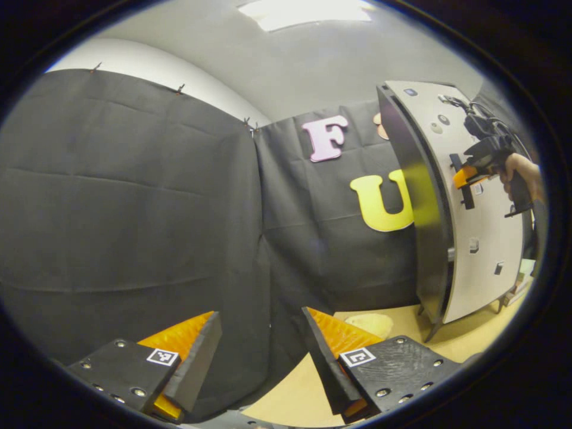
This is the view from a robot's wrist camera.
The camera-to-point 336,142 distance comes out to 117 cm.
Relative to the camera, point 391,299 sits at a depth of 85 cm.
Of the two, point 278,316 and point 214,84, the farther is point 214,84.
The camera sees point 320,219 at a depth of 109 cm.
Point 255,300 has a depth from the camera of 102 cm.
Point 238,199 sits 116 cm from the camera.
